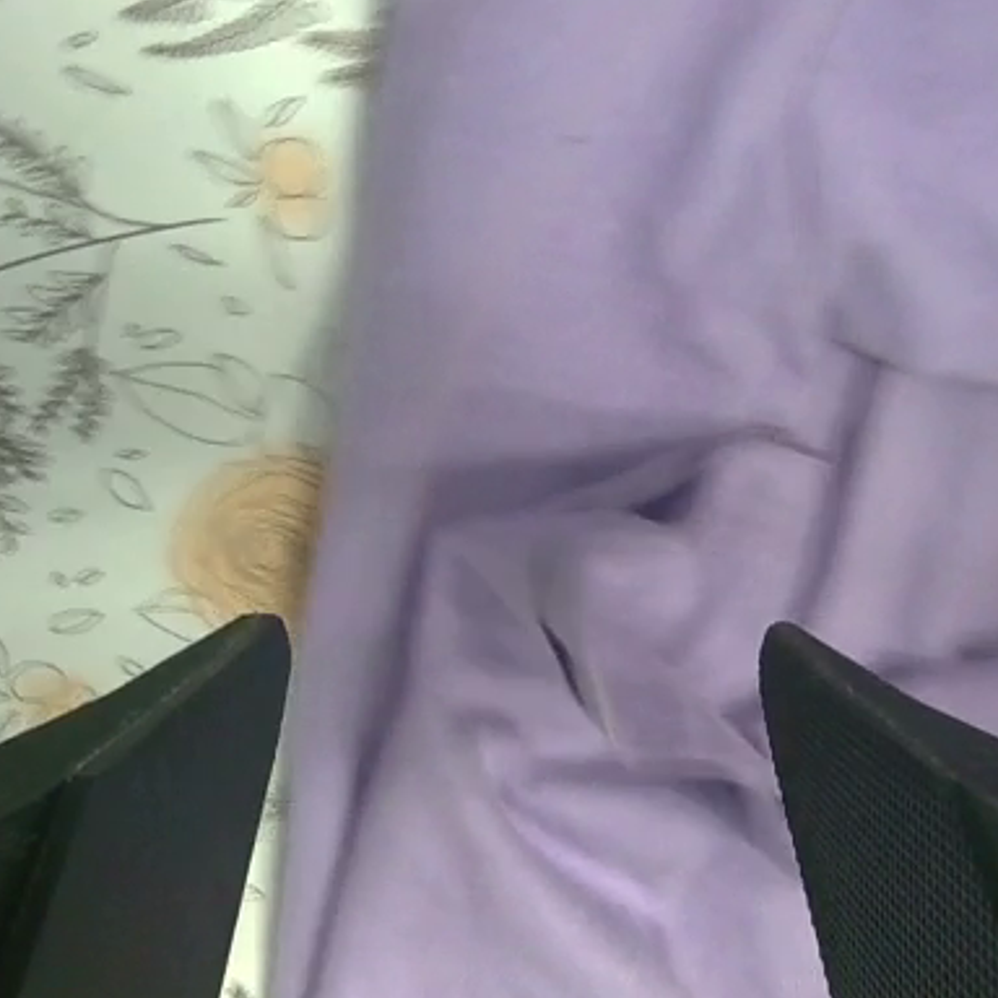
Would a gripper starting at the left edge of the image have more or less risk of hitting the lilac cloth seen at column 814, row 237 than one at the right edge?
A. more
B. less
B. less
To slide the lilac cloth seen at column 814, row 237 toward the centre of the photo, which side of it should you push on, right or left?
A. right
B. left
A. right
